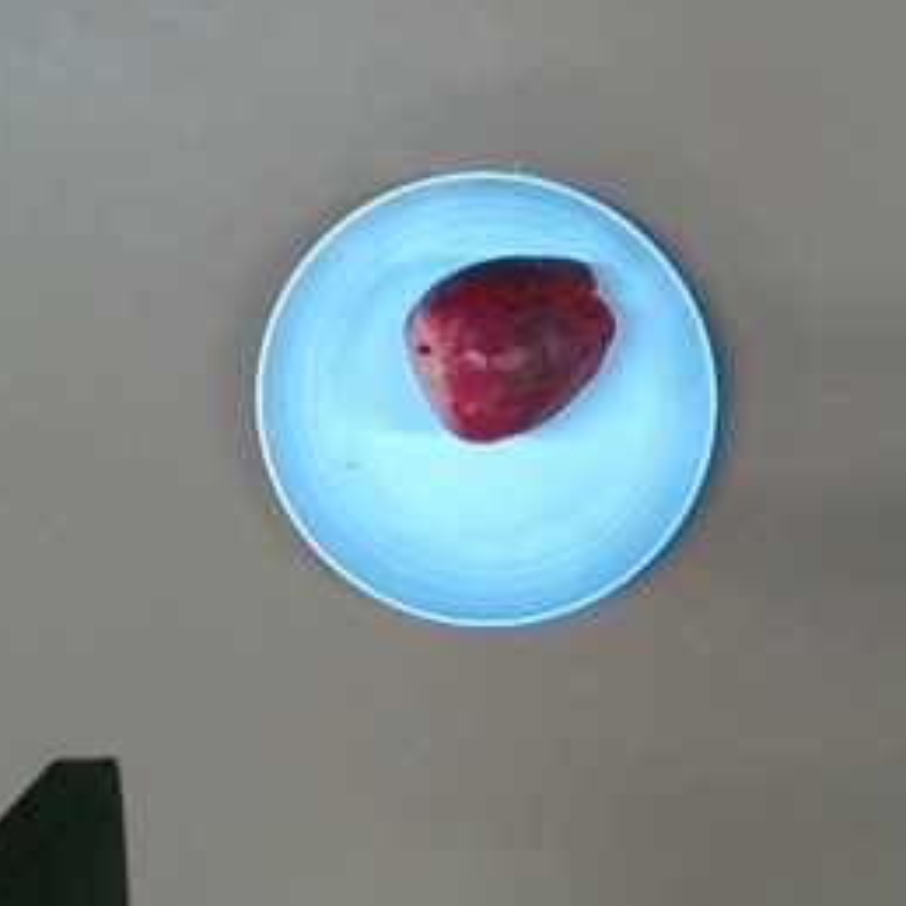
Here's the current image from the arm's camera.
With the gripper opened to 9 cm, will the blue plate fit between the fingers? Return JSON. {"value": false}
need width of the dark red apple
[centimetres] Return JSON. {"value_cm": 8.2}
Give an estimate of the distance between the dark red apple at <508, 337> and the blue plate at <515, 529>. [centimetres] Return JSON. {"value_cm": 12.2}
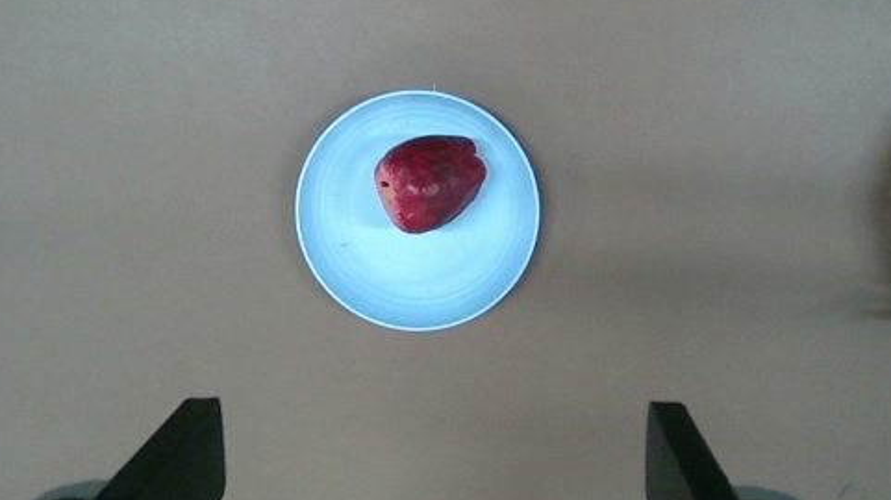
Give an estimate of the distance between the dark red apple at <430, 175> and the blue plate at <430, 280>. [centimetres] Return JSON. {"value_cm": 12.4}
